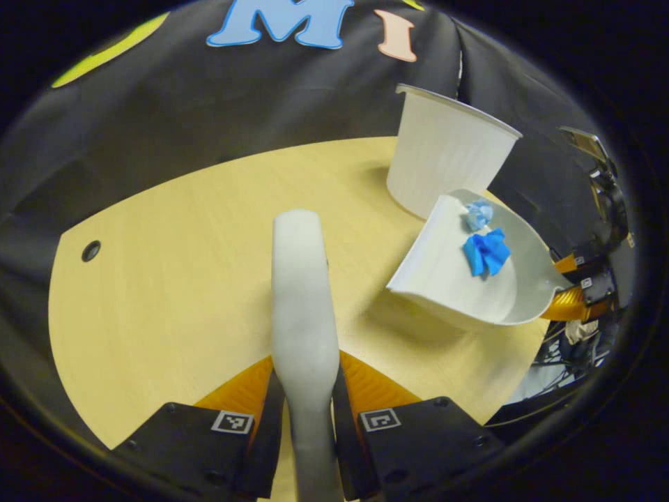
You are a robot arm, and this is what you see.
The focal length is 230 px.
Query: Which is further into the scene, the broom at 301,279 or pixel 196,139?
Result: pixel 196,139
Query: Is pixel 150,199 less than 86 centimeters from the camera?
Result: yes
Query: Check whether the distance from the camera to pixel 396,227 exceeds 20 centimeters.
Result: yes
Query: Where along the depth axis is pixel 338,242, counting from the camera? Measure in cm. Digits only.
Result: 35.9
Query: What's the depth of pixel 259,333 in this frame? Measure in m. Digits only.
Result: 0.239
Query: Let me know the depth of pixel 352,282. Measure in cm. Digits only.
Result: 31.3
